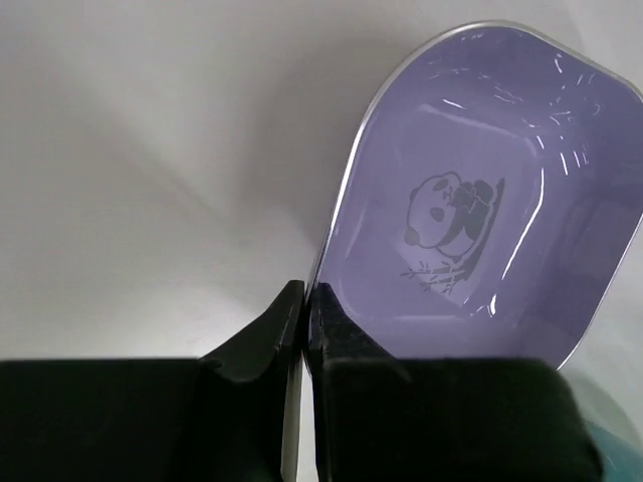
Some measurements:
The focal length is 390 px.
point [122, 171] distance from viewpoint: 0.154 meters.
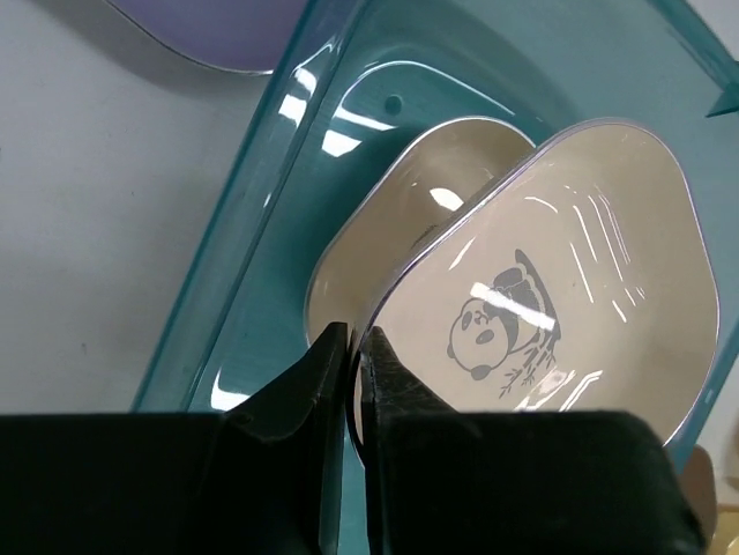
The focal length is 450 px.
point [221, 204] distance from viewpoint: 0.196 meters.
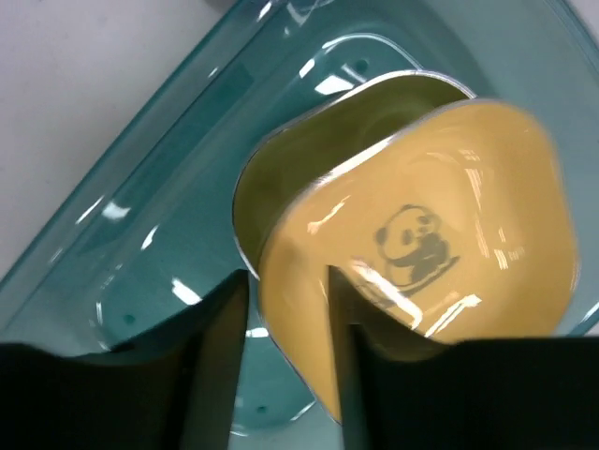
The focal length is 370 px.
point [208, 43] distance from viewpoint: 0.222 meters.
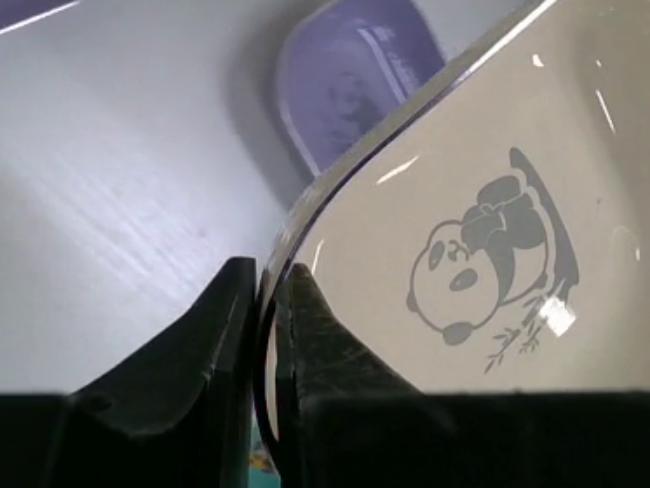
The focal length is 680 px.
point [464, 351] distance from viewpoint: 0.174 meters.
